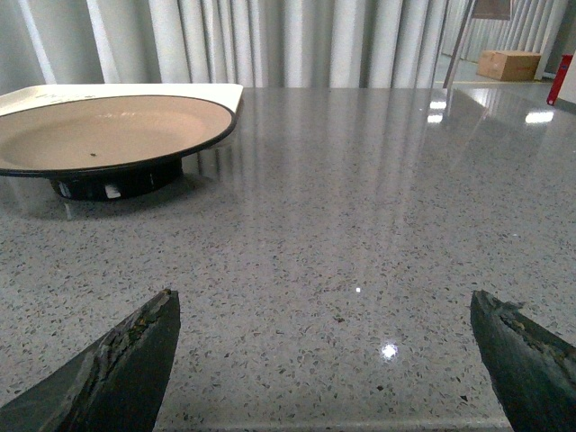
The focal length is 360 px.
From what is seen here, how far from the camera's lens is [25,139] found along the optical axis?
0.33 metres

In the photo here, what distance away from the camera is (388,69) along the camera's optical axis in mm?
693

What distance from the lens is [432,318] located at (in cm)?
18.1

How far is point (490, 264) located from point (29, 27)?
82.3cm

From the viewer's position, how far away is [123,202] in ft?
0.94

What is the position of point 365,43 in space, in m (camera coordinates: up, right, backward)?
(0.342, 0.150, -0.689)

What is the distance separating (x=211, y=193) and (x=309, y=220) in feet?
0.30

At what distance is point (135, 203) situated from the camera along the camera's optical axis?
11.23 inches

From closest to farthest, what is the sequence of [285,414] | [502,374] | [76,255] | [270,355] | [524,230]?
[502,374] < [285,414] < [270,355] < [76,255] < [524,230]

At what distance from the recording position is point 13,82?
72.3cm

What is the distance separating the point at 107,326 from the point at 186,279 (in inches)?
1.84

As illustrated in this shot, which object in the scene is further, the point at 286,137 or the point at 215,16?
the point at 215,16

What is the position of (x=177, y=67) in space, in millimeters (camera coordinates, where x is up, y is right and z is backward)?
(292, -210, -678)

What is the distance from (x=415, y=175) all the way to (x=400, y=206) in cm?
6.9

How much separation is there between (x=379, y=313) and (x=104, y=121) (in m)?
0.35

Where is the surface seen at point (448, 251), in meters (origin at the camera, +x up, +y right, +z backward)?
(-0.020, 0.104, -0.232)

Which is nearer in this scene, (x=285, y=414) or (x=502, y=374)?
(x=502, y=374)

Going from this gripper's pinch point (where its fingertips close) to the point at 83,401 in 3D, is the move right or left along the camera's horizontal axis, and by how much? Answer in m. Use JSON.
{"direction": "left", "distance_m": 0.043}

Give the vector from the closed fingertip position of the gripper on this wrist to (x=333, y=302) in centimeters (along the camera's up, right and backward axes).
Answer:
(-2.1, 1.6, -9.0)

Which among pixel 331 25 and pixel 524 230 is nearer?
pixel 524 230

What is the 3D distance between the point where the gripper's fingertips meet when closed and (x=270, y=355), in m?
0.07

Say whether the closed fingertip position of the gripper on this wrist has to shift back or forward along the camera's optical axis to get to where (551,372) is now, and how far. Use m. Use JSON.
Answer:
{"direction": "back", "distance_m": 0.028}

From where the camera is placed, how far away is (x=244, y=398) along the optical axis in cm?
14.3

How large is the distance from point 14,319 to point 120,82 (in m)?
0.62

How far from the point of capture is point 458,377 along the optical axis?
152 mm

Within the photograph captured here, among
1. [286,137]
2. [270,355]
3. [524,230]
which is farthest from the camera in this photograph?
[286,137]

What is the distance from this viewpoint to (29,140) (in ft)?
1.08
